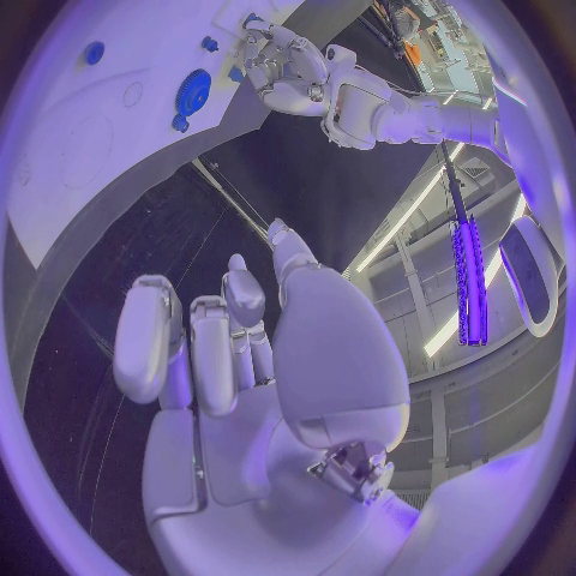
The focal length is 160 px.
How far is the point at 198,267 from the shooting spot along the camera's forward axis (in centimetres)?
75.7

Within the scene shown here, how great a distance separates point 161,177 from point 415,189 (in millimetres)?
3699

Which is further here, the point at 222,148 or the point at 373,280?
the point at 373,280

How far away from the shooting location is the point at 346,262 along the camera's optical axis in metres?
1.49

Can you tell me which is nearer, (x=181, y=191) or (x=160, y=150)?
(x=160, y=150)

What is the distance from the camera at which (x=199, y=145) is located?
11.34 inches

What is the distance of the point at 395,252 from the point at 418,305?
943mm

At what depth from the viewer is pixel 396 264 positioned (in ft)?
7.79

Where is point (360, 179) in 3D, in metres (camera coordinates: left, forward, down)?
(-0.607, 1.069, -0.676)

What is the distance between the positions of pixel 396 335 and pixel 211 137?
2.96 meters

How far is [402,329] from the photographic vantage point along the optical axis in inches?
86.99

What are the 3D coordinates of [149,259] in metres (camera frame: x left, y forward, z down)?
(0.612, 0.591, -0.103)

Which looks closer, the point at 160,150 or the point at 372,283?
the point at 160,150

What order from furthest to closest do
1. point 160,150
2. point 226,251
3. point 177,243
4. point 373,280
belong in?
1. point 373,280
2. point 226,251
3. point 177,243
4. point 160,150

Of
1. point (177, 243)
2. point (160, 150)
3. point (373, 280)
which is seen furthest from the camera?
point (373, 280)

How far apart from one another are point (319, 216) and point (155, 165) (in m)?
1.19

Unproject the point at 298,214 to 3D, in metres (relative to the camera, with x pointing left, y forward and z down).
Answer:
(-0.120, 1.192, -0.452)

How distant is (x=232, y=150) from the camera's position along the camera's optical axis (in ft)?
2.92

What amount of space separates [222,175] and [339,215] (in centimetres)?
92.2

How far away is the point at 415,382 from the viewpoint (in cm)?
134.9

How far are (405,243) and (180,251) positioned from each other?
3.04m

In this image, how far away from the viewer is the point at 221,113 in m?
0.26

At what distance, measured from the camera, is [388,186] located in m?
1.10
